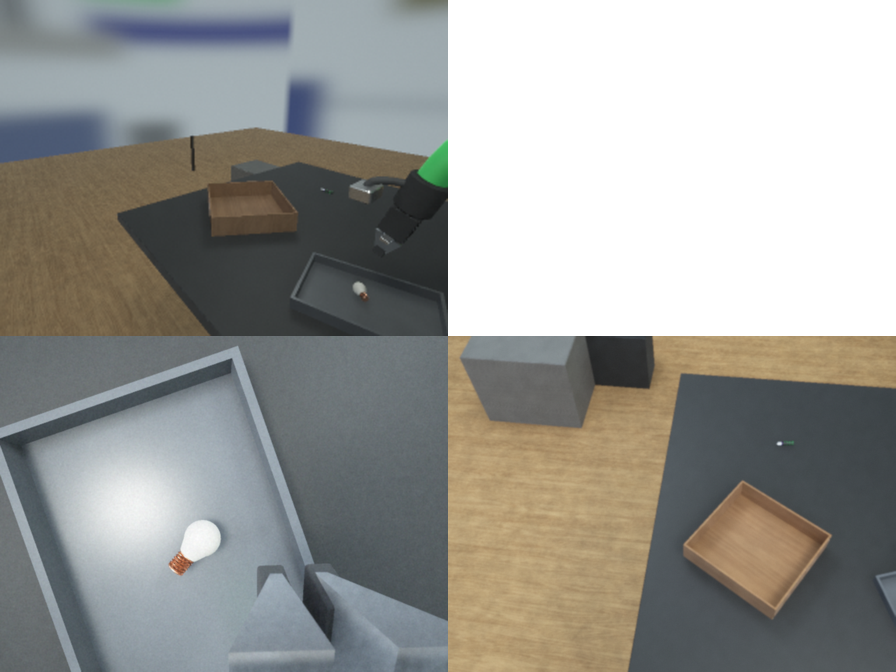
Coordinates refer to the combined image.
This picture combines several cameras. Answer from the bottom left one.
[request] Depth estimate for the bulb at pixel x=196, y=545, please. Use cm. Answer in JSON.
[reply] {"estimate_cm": 16.4}
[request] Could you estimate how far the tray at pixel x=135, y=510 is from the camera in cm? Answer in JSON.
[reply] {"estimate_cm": 18.5}
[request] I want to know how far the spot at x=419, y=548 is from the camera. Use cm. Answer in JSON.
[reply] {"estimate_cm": 19.1}
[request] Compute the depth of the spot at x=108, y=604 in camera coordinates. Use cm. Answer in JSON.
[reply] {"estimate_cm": 18.5}
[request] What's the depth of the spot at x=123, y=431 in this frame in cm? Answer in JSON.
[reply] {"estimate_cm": 18.5}
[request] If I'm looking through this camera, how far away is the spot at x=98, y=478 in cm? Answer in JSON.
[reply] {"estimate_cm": 18.5}
